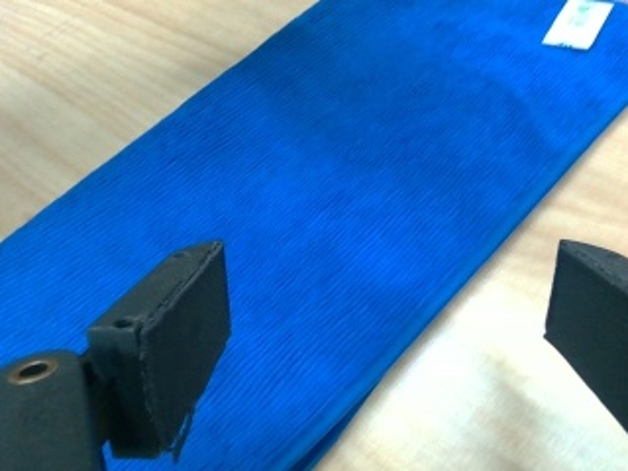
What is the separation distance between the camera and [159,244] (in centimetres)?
17.7

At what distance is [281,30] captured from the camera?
23.8 cm

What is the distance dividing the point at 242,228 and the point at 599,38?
18.2 cm

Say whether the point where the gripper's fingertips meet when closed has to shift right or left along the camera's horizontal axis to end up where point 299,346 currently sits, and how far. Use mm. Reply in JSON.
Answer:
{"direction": "left", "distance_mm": 24}

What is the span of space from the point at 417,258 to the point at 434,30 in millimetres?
133

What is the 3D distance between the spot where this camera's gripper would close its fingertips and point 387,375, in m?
0.045

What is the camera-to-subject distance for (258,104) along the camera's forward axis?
212 mm

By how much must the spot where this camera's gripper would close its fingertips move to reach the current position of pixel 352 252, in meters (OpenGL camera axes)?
(-0.005, 0.000, -0.047)

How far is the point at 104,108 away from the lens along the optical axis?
0.240m

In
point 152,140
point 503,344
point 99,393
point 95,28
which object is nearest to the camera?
point 99,393

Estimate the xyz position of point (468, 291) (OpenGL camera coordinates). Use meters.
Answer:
(0.053, -0.019, -0.142)

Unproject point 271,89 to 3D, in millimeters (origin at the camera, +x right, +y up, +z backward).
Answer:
(-21, 73, -215)

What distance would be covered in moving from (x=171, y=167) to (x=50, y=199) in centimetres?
6.2

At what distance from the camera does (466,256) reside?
147 mm

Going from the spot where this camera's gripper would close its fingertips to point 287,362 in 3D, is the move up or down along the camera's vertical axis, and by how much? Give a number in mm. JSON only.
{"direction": "down", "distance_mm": 35}

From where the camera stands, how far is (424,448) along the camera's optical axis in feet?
0.399

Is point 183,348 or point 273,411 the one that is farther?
point 273,411

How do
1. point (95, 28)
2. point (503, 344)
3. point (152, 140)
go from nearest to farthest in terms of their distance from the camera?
point (503, 344) < point (152, 140) < point (95, 28)

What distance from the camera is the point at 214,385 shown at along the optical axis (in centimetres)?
14.1

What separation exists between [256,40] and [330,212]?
134mm

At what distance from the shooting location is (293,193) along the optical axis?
178 millimetres

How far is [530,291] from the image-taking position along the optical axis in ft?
0.452

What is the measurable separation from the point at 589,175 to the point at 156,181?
18.1 centimetres

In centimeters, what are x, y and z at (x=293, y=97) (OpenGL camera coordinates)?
(-1.0, 6.7, -20.9)

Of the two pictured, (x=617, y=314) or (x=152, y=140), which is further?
(x=152, y=140)

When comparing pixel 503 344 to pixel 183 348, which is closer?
pixel 183 348

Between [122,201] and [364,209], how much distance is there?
0.348 ft
